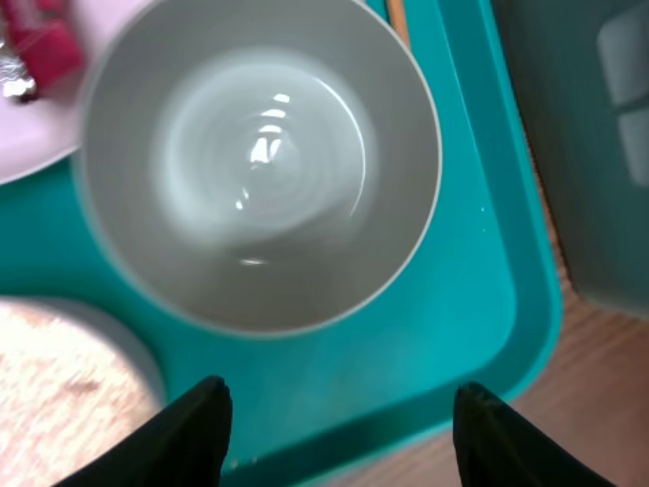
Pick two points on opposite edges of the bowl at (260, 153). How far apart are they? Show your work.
Physical size ≈ 11.9 cm
Edge pixels: (81, 167), (440, 167)
Size in pixels = 440 - 81 = 359 px
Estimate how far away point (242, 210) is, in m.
0.189
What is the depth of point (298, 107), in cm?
18.6
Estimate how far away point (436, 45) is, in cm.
19.7
